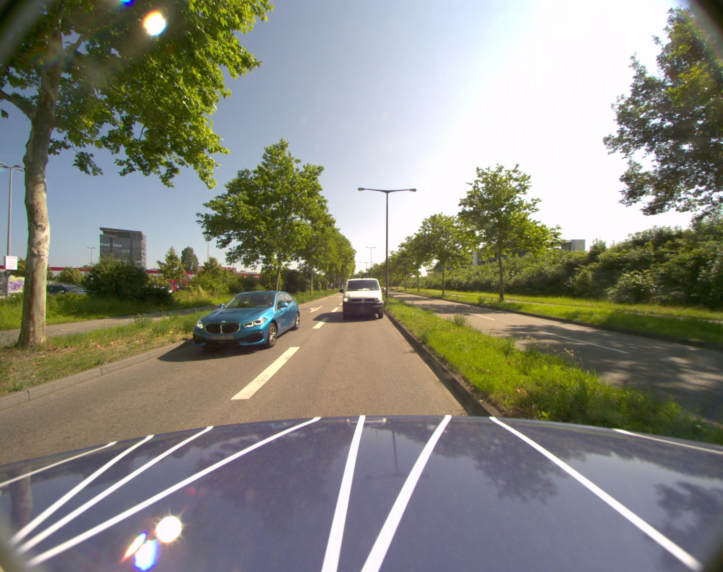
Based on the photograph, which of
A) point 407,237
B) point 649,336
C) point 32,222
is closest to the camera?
point 32,222

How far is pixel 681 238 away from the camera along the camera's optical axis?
75.6 feet

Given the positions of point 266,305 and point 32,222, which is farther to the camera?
point 266,305

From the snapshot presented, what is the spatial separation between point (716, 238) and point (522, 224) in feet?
53.7

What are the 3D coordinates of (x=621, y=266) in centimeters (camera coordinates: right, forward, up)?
(2456, 2413, 209)

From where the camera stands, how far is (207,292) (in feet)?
78.8

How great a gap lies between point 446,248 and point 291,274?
2862cm

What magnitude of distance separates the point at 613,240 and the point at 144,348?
4155cm

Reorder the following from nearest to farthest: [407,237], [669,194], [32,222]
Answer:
[32,222] < [669,194] < [407,237]

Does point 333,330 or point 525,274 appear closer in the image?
point 333,330

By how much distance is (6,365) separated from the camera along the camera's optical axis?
15.8 ft

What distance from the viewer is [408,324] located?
9.13 m

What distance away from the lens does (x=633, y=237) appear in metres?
25.9

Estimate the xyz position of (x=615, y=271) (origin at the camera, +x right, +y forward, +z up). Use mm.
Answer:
(24317, 24476, 1677)

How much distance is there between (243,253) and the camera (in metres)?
19.1

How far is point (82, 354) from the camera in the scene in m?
5.74

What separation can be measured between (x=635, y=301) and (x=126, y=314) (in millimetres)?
35046

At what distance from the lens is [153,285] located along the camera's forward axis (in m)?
17.9

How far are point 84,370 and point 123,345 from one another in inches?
100

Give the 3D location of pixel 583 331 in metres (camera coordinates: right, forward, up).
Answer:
(8.68, 10.01, -1.68)

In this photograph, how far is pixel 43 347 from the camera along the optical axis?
541 centimetres

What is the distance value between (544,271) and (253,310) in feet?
113
